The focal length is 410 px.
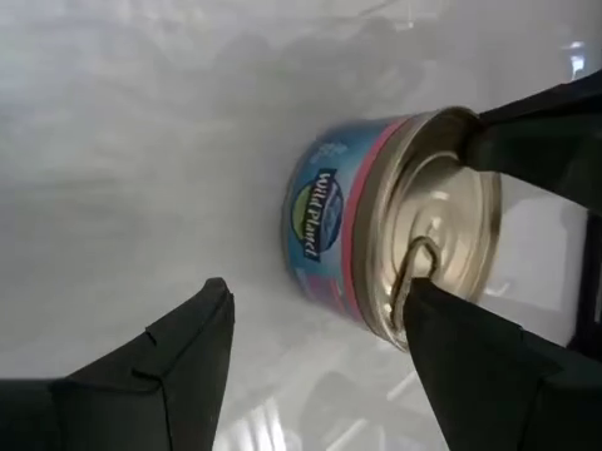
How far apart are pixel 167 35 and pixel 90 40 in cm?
2.2

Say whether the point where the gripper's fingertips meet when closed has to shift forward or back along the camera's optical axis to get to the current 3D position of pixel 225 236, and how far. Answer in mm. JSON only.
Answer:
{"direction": "forward", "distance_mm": 29}

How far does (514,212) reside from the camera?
308 mm

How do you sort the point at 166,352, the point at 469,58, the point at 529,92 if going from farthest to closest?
the point at 529,92, the point at 469,58, the point at 166,352

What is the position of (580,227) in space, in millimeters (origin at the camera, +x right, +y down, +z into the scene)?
(290, 2, 435)

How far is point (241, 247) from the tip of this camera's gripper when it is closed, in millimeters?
45

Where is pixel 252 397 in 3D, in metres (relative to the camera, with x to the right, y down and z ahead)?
(-0.019, 0.068, 0.159)

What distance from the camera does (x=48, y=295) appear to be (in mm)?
103

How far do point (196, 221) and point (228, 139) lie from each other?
0.096 ft

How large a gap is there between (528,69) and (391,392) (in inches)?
9.38

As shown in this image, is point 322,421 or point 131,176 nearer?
point 131,176

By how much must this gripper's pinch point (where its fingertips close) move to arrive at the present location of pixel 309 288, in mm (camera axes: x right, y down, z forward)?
(-1, 4, 48)

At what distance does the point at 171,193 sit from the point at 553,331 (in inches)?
17.13

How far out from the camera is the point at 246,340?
15.2 centimetres

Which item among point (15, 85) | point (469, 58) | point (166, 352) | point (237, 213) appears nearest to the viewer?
point (166, 352)

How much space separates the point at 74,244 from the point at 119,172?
23mm

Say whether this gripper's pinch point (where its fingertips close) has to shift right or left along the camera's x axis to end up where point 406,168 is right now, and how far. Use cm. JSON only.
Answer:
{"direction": "right", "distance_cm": 3.0}

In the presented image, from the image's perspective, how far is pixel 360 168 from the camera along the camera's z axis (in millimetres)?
136

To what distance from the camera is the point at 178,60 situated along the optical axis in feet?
0.391

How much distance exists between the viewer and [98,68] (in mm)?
104

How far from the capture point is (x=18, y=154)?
9.4cm

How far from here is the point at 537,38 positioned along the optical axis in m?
0.294

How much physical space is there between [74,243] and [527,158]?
15.2 centimetres

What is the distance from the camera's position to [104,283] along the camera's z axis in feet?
0.370

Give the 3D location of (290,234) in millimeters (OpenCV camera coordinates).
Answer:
(-4, 4, 154)

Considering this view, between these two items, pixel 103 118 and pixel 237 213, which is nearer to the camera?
pixel 103 118

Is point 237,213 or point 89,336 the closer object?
point 89,336
